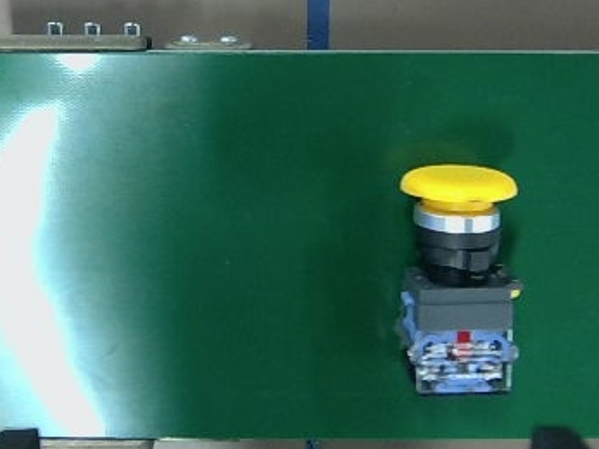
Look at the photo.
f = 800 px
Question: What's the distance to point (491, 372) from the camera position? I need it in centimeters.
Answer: It's 30.2 cm away.

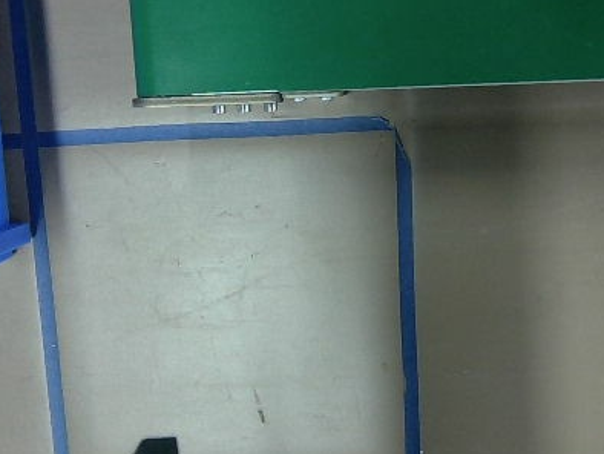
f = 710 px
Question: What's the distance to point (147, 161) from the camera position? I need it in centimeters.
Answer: It's 46.6 cm away.

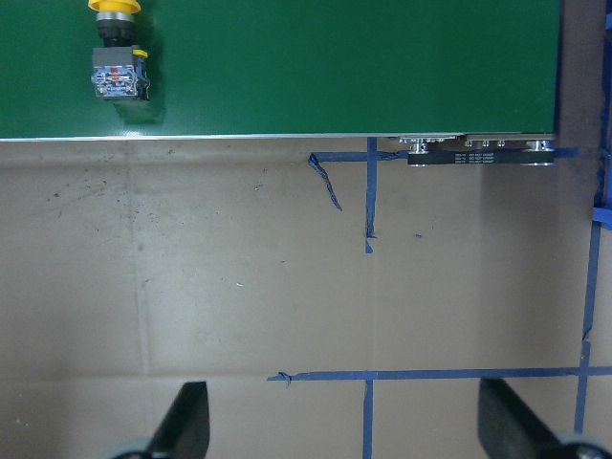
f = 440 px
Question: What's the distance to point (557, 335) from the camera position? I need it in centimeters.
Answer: It's 48.5 cm away.

